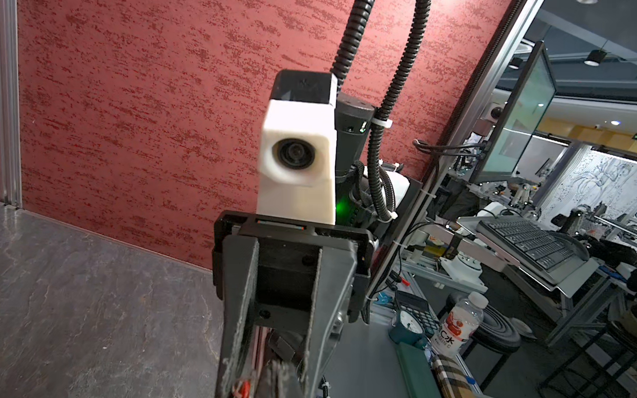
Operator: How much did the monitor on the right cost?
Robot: I can't tell its price from a photo.
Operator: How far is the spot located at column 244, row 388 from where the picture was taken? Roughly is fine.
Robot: 12 centimeters
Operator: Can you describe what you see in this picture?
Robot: A robot gripper with a white camera housing and black cables is in front of a red textured wall and a grey surface, with a monitor, a keyboard and a plastic bottle in the workspace to the right.
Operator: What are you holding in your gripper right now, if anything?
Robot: Nothing that I can see.
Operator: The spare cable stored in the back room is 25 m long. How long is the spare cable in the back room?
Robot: The spare cable is 25 m long.
